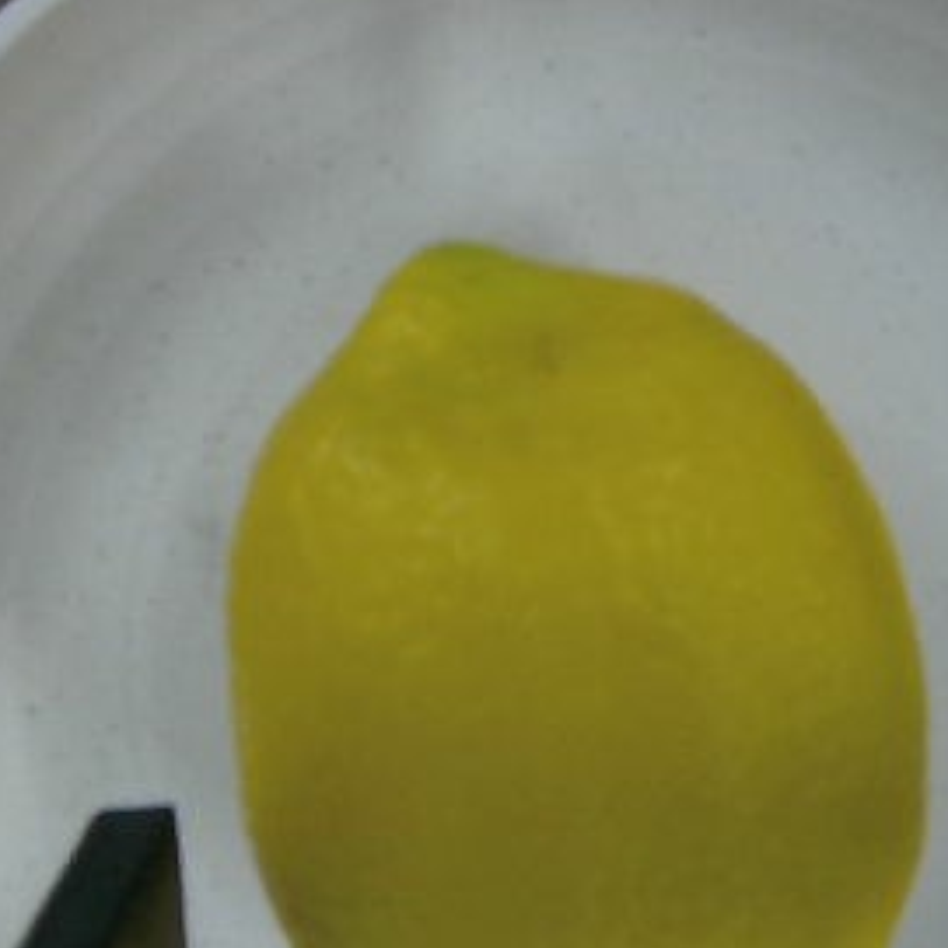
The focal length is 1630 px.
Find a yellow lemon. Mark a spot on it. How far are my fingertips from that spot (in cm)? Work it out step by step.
Where the fingertips would meet: pixel (665, 834), depth ≈ 16.0 cm
Yellow lemon: pixel (582, 718), depth ≈ 13.5 cm
Forward = object depth − fingertip depth = 13.5 − 16.0 = -2.5 cm
Right of the fingertips ≈ -0.9 cm
Down from the fingertips ≈ -1.9 cm
Total distance = √(forward² + right² + down²) = √((-2.5)² + (-0.9)² + (-1.9)²) = 3.3 cm
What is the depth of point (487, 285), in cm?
14.6
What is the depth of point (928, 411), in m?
0.20
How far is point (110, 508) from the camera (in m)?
0.19
